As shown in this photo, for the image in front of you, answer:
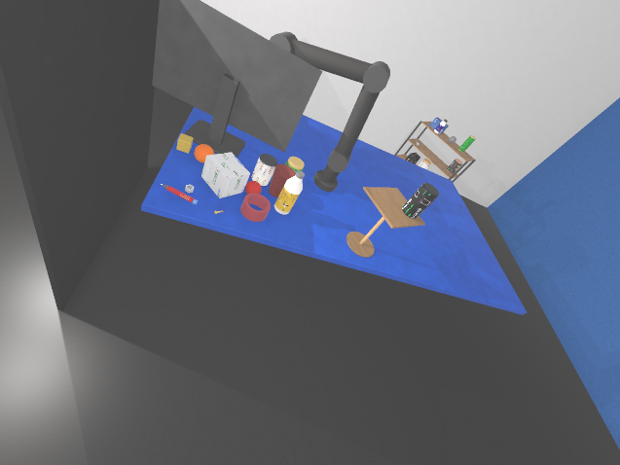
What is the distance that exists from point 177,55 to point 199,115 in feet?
0.95

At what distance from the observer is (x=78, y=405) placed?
1.15 meters

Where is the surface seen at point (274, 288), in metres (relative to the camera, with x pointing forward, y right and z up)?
(1.896, -0.223, -0.356)

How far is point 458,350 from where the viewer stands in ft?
7.44

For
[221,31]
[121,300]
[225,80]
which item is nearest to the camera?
[221,31]

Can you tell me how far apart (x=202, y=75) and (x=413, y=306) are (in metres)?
2.10

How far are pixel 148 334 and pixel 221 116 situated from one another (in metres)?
1.06

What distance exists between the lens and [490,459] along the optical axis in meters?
1.79

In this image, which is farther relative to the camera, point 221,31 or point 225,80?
point 225,80

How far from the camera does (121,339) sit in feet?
4.44

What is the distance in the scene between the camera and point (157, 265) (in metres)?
1.65

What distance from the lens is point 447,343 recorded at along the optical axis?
225.8 cm

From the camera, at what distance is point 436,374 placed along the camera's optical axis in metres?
2.03

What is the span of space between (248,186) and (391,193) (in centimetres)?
53.8

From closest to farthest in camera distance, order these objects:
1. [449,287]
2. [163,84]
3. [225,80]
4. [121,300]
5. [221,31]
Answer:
[221,31]
[225,80]
[163,84]
[449,287]
[121,300]

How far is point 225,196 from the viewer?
1.07 meters

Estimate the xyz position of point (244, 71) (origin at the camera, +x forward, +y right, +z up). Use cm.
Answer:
(105.8, -23.2, 57.2)

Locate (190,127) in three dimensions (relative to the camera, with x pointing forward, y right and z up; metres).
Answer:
(1.223, -0.492, 0.430)

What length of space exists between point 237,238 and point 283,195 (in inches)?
40.29

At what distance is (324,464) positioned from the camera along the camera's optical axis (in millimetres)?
1392

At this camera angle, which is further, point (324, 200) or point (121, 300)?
point (121, 300)

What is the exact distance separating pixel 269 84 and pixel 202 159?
36.3 centimetres
